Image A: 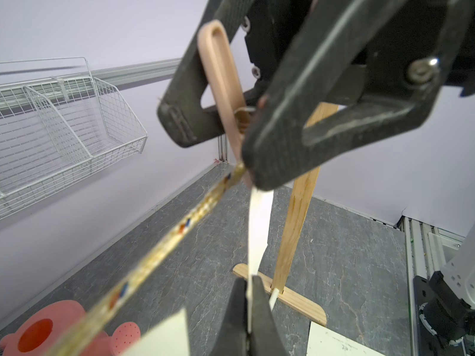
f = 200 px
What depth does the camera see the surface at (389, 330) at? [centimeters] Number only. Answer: 40.4
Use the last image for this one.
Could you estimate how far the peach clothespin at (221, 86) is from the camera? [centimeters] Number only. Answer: 7.8
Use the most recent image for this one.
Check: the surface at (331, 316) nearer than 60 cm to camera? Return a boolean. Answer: true
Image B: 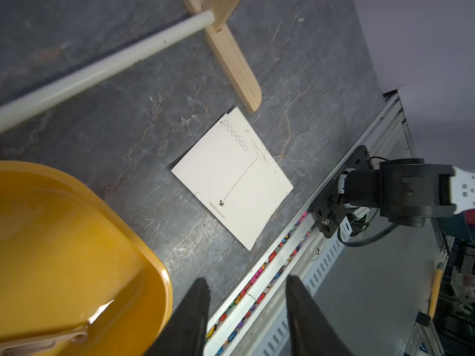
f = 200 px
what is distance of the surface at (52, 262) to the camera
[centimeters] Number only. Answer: 17.5
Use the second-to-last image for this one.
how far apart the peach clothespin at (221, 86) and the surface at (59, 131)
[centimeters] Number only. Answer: 49.4
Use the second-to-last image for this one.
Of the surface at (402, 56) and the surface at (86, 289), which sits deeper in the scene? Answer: surface at (86, 289)
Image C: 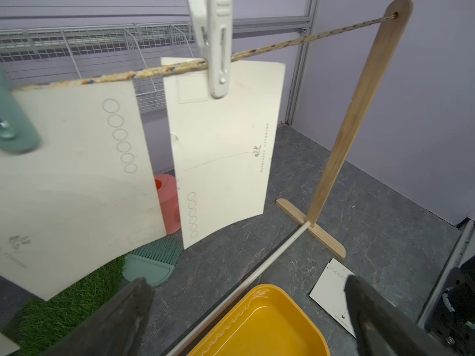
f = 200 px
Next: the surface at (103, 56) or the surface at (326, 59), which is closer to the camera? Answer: surface at (103, 56)
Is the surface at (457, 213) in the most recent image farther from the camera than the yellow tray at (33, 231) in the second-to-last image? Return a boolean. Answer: true
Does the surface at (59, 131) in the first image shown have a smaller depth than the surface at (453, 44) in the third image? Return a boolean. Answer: true
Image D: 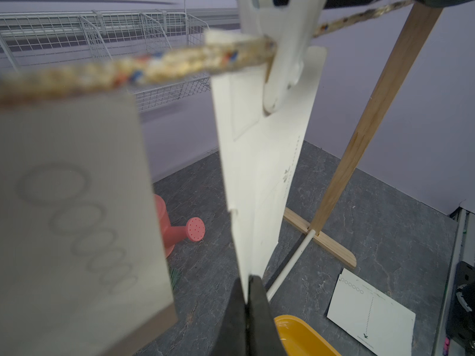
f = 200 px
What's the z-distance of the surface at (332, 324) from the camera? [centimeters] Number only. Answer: 37.7
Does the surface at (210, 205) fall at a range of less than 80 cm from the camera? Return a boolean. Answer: true
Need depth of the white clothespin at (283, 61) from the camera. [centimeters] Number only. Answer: 5.9
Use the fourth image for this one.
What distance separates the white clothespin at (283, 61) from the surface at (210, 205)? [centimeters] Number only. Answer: 52.3
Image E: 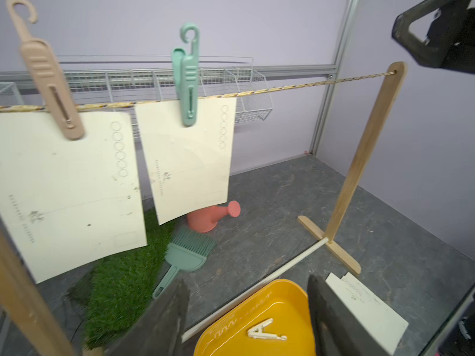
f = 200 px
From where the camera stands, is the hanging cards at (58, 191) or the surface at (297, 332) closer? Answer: hanging cards at (58, 191)
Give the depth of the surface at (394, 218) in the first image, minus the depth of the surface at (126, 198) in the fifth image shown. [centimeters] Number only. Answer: 45.7
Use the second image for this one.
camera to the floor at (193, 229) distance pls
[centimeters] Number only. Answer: 23.7
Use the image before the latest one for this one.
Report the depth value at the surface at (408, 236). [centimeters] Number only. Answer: 51.8
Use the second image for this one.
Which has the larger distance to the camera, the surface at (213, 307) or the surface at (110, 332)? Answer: surface at (213, 307)
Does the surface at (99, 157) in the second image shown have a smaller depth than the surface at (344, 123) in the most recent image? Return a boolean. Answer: true
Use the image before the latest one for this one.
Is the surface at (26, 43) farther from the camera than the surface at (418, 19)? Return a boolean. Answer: true
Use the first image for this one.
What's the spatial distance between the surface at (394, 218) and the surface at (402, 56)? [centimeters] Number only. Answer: 78.8
